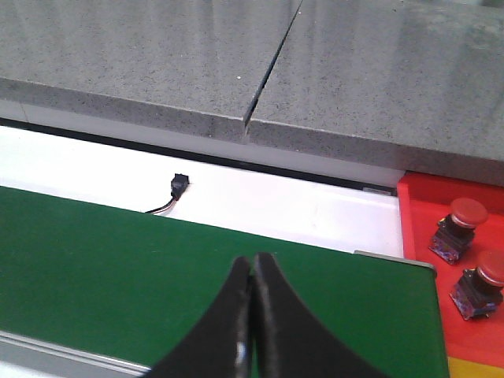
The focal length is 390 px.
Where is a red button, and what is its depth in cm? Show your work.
Location: (468, 210)
Edge pixels: (451, 212), (487, 212)
Size in pixels = 487 - 451 = 36 px
Actual size ~ 3.8 cm
Depth = focal length * actual size / size in pixels = 390 * 3.8 / 36 = 41.2 cm
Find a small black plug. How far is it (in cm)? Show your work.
Location: (181, 180)
Edge pixels: (172, 197), (184, 174)
Size in pixels = sqrt((184 - 172)**2 + (197 - 174)**2) = 26 px
Actual size ~ 3.6 cm
Depth = focal length * actual size / size in pixels = 390 * 3.6 / 26 = 54.0 cm
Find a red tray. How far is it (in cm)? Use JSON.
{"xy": [426, 196], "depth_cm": 53.1}
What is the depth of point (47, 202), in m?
0.42
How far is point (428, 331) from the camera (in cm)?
33.0
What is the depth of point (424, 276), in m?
0.37
